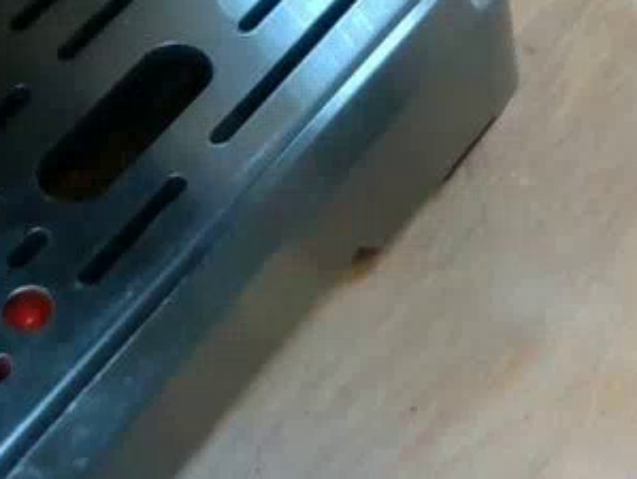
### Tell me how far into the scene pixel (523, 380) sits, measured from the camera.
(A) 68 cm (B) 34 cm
(B)

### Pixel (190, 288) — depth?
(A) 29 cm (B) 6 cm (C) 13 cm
(A)

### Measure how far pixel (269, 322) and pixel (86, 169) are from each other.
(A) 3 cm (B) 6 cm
(B)

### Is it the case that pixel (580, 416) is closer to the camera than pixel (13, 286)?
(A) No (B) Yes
(A)

